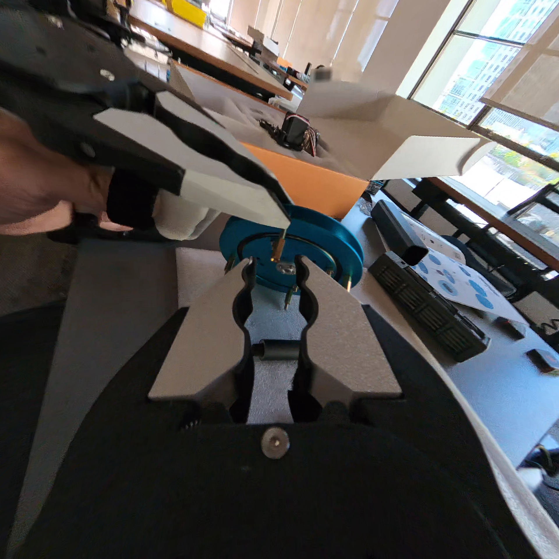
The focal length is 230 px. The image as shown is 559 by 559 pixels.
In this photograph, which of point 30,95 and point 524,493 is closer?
point 30,95

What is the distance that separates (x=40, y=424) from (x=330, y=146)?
1.914 ft

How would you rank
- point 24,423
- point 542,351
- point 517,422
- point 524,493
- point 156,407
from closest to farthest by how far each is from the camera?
point 156,407
point 24,423
point 524,493
point 517,422
point 542,351

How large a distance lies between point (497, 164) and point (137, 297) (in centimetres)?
407.8

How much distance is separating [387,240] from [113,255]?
0.467 m

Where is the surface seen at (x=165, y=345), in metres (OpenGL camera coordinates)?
(-0.038, -0.022, -0.078)

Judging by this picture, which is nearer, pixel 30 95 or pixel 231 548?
pixel 231 548

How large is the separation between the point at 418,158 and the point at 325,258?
0.410 meters

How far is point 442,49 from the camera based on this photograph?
3332 millimetres

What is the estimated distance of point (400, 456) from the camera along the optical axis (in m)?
0.048

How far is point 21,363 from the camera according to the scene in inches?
9.27

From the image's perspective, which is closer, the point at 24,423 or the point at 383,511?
the point at 383,511

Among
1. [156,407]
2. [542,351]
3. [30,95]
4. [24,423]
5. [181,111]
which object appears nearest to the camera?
[156,407]

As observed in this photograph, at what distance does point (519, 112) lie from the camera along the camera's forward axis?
8.566ft

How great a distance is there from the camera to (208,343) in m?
0.079

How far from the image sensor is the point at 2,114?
0.355 ft

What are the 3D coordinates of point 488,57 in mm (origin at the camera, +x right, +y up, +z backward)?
(2586, 2741, -2899)

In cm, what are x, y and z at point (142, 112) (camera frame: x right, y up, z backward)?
(-8.0, 9.7, -13.7)

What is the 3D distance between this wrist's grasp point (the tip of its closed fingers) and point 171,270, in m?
0.119

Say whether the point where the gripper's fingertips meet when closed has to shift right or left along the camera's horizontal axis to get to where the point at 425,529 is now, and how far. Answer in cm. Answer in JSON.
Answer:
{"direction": "right", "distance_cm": 2.6}

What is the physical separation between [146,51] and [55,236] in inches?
180.31

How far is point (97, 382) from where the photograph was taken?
140 mm

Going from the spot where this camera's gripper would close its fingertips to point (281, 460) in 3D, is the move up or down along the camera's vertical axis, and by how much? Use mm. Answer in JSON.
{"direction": "down", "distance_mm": 50}

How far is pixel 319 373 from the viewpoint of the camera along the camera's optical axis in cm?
6.9

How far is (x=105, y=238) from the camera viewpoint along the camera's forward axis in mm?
213

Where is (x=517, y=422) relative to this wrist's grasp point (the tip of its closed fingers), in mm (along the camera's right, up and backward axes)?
(278, -179, -120)

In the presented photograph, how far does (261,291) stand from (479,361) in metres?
0.324
